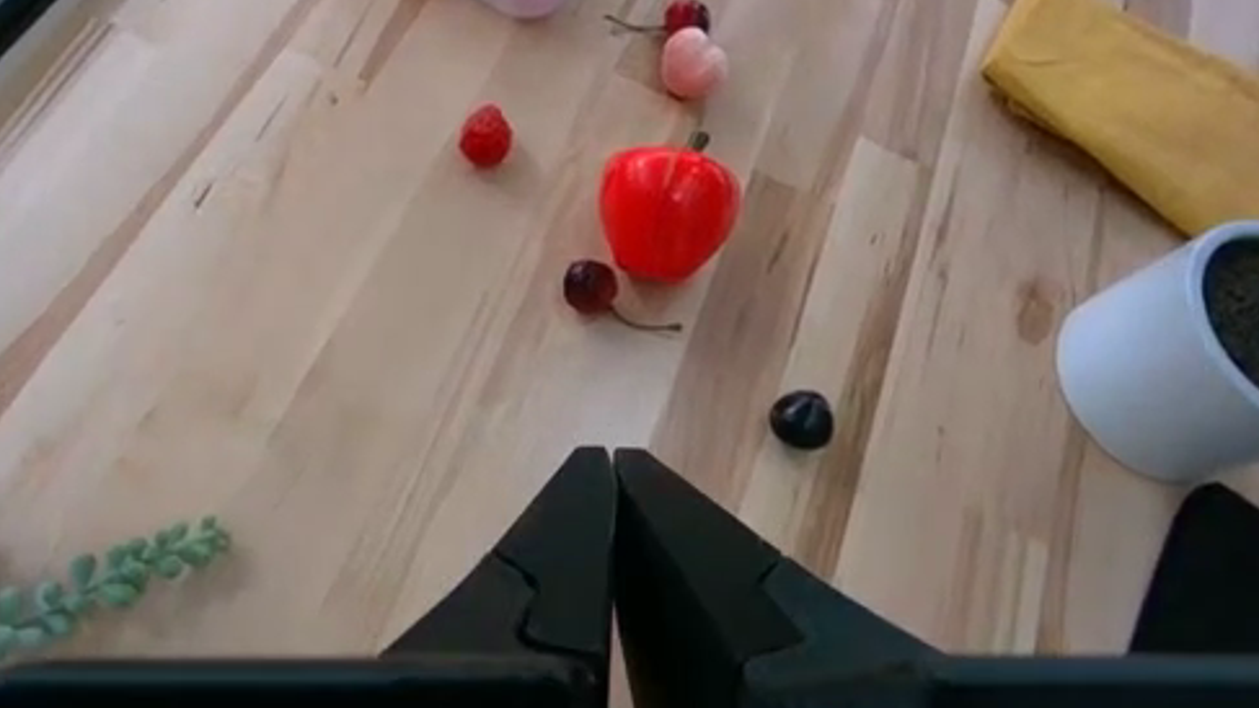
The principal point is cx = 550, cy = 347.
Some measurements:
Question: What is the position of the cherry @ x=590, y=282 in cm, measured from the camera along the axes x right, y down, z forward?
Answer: (1.7, -2.6, 34.4)

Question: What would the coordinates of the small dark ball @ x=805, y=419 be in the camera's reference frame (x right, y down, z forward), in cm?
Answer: (10.4, 3.0, 33.7)

